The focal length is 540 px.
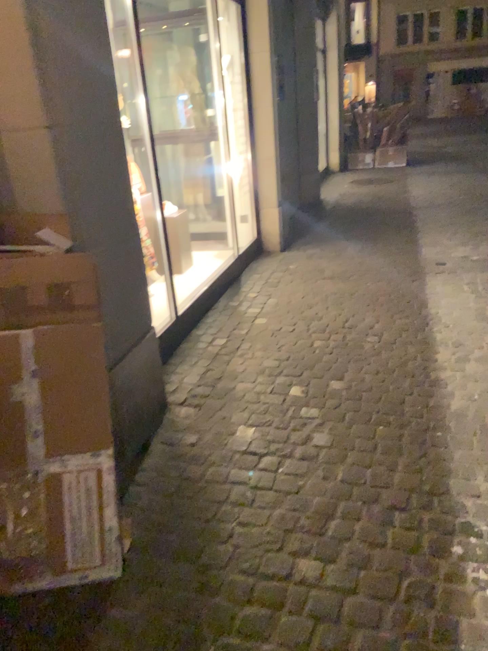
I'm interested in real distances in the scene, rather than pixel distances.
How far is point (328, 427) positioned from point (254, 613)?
1.02 m

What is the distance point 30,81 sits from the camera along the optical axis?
1.68 meters

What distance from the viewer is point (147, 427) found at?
2.37m

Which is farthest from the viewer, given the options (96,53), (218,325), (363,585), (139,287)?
(218,325)

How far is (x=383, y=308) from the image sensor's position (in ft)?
12.4

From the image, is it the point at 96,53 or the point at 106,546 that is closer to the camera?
the point at 106,546

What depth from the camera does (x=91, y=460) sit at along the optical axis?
1696 millimetres

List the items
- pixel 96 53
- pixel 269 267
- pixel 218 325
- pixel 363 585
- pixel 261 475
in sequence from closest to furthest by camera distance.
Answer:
pixel 363 585
pixel 96 53
pixel 261 475
pixel 218 325
pixel 269 267

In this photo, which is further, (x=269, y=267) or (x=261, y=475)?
(x=269, y=267)

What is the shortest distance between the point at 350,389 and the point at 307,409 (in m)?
0.29

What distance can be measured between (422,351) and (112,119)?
2.09 meters

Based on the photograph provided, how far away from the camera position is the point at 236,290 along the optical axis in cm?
432

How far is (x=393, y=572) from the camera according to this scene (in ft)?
5.43

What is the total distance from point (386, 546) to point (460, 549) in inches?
9.2

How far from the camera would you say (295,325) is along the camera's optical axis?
140 inches

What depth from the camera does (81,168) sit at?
75.2 inches

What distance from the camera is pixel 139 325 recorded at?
2.35m

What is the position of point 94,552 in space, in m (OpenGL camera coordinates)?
(-0.47, -0.74, -1.70)

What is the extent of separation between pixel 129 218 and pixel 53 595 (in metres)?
1.41

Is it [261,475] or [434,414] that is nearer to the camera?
[261,475]

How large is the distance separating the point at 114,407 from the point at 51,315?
66cm

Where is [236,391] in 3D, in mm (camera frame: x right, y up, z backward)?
(-34, -383, -2809)

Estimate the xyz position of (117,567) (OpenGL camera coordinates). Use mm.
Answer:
(-405, -799, -1727)
